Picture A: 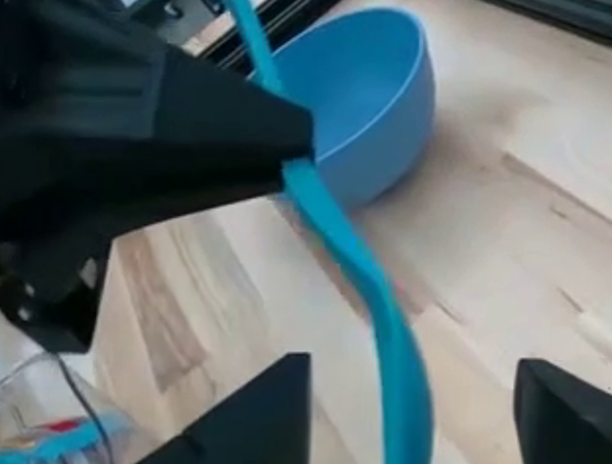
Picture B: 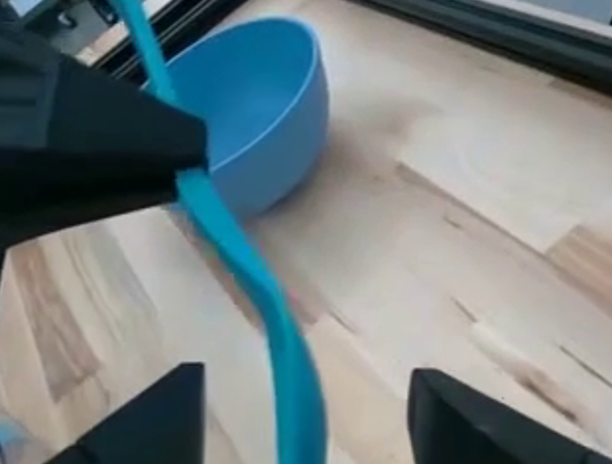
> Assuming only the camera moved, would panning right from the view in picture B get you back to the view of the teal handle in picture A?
no
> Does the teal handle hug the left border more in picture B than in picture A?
yes
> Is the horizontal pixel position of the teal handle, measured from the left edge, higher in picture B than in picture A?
no
